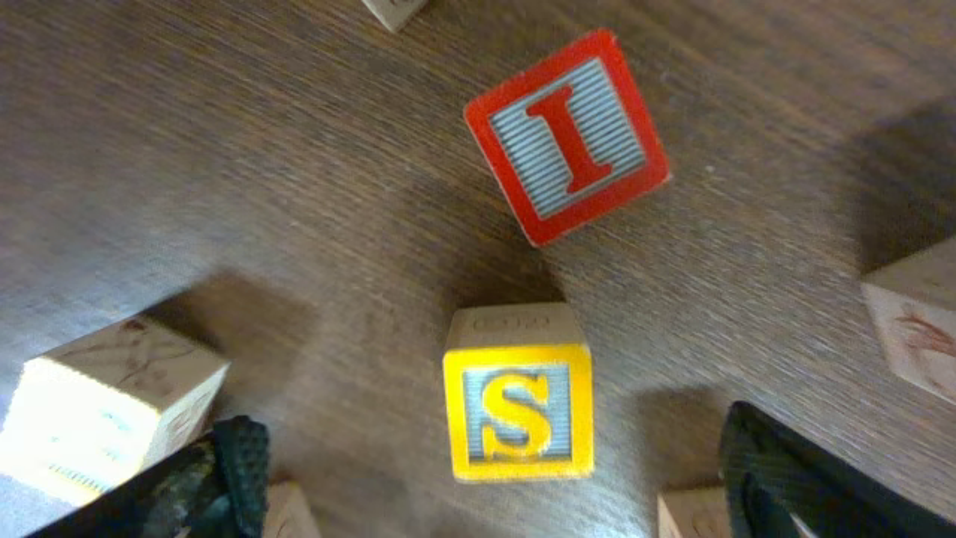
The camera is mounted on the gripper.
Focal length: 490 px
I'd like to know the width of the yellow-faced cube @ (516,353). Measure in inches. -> Probably around 1.2 inches.
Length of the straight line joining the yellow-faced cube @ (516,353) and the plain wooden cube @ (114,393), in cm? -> roughly 8.9 centimeters
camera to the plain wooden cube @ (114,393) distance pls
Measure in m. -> Depth: 0.106 meters.
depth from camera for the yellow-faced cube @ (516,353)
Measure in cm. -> Its depth is about 10.0 centimeters.
